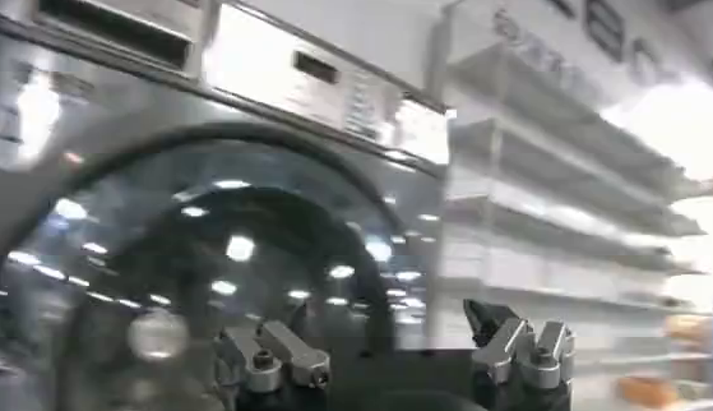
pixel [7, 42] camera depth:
41.8 centimetres
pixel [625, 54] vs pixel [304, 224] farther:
pixel [625, 54]
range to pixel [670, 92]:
391.5 centimetres
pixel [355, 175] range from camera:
62.3 centimetres
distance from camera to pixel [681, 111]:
404.6 centimetres
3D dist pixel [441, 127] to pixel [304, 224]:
31.1 centimetres
